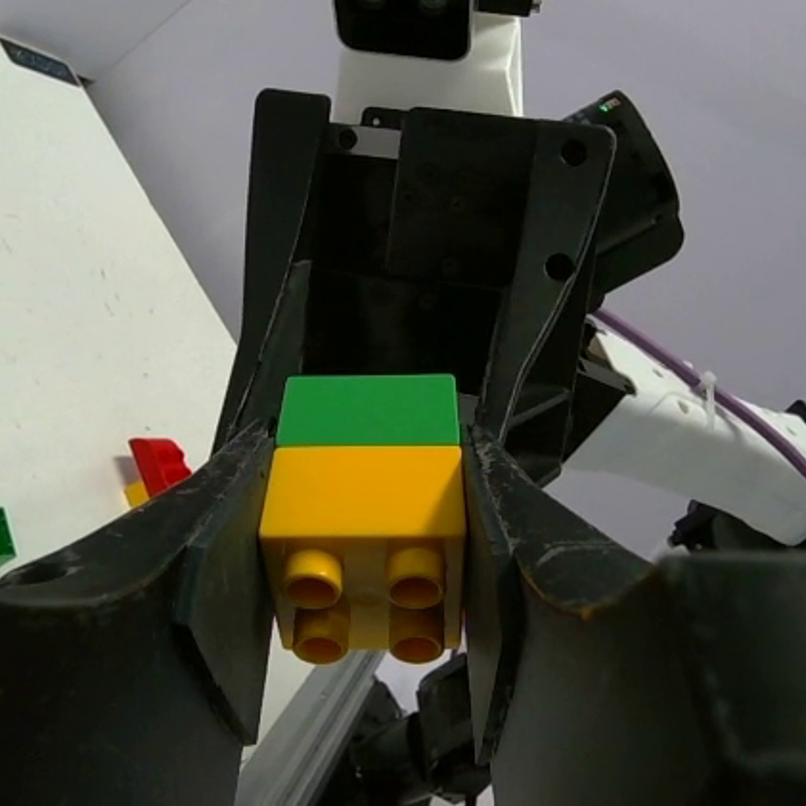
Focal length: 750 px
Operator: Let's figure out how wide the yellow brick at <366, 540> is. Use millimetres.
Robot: 31 millimetres
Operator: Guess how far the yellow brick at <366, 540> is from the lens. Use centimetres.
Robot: 11.6 centimetres
